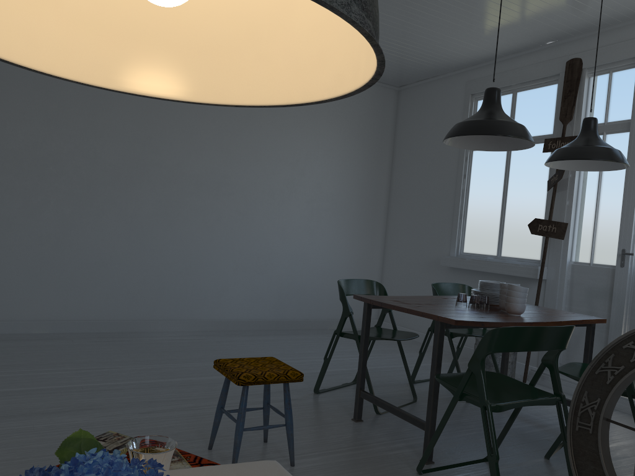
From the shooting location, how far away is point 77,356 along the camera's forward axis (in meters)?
5.21

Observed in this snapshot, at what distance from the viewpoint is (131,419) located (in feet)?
12.2

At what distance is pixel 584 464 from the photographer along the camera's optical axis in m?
2.76

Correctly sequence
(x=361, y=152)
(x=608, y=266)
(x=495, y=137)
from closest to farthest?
(x=495, y=137) < (x=608, y=266) < (x=361, y=152)

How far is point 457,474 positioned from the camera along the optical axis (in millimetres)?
3298

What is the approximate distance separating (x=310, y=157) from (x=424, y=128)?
5.46 ft

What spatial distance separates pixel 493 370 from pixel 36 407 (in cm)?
419

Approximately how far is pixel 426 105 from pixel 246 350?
4.26 metres

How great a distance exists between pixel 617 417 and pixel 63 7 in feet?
17.3

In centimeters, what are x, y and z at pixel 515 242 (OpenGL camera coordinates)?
(229, 7, -638)

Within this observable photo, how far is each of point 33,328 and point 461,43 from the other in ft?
18.9

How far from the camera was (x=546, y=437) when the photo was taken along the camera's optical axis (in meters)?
4.11

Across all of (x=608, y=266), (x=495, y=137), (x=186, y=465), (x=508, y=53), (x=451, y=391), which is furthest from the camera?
(x=508, y=53)

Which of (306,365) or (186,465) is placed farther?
(306,365)

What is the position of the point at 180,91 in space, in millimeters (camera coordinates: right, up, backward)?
(-252, 289, -1013)

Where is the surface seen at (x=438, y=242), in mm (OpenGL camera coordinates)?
(1622, 80, -7394)

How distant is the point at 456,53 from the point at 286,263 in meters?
3.45

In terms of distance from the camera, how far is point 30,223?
596 centimetres

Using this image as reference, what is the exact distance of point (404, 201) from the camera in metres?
8.05

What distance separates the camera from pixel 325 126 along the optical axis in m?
7.74

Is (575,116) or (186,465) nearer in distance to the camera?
(186,465)

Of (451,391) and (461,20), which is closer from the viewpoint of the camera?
(451,391)

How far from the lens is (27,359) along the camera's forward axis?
4.95 meters
